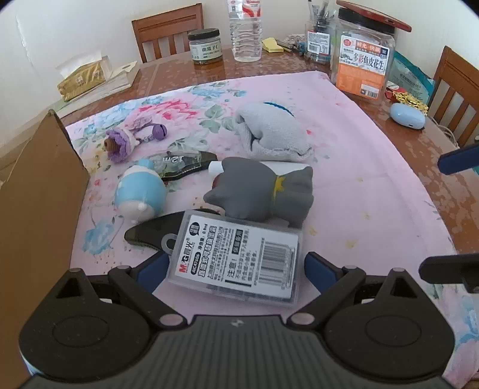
How much length does the plastic case at pixel (x=263, y=253) have? Answer in cm. Answer in JSON.
=> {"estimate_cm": 8}
Let me check the distance from the blue toy at pixel (x=140, y=193) to the cardboard box at pixel (x=45, y=177). Answer in cm. Answer in JSON.
=> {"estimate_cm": 10}
